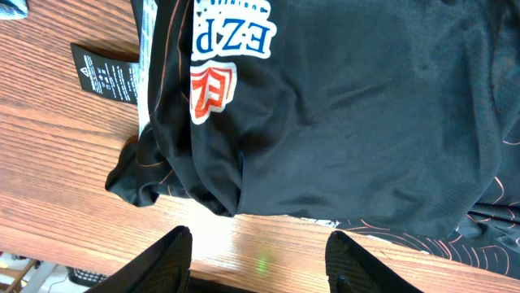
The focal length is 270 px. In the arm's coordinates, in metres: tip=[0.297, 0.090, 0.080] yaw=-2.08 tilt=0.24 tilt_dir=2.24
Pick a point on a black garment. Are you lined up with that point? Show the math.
Black garment: pixel (361, 127)
Spot straight below the gripper: (270, 133)
Gap right in the picture ~ 0.051 m
Gap up in the picture ~ 0.002 m
Picture right, in the arm's axes = (cos(yaw), sin(yaw)) = (cos(-2.08), sin(-2.08)) = (-0.487, -0.873)
Picture up, in the arm's axes = (-sin(yaw), cos(yaw)) = (0.873, -0.487)
Move = gap right * picture right + gap up * picture up = 0.051 * (-0.487, -0.873) + 0.002 * (0.873, -0.487) = (-0.023, -0.045) m
New position = tip + move = (0.297, 0.090) + (-0.023, -0.045) = (0.274, 0.045) m
Length of the move = sqrt((-0.023)**2 + (-0.045)**2) = 0.051 m
Lined up (within 0.02 m)? 0.051 >= 0.02, so no
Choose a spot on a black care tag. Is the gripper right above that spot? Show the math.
Black care tag: pixel (109, 78)
Spot straight below the gripper: (270, 133)
Gap right in the picture ~ -0.095 m
Gap up in the picture ~ 0.021 m
Picture right, in the arm's axes = (cos(yaw), sin(yaw)) = (cos(-2.08), sin(-2.08)) = (-0.487, -0.873)
Picture up, in the arm's axes = (-sin(yaw), cos(yaw)) = (0.873, -0.487)
Move = gap right * picture right + gap up * picture up = -0.095 * (-0.487, -0.873) + 0.021 * (0.873, -0.487) = (0.065, 0.073) m
New position = tip + move = (0.297, 0.090) + (0.065, 0.073) = (0.362, 0.163) m
Length of the move = sqrt(0.065**2 + 0.073**2) = 0.098 m
Lined up (within 0.02 m)? 0.098 >= 0.02, so no
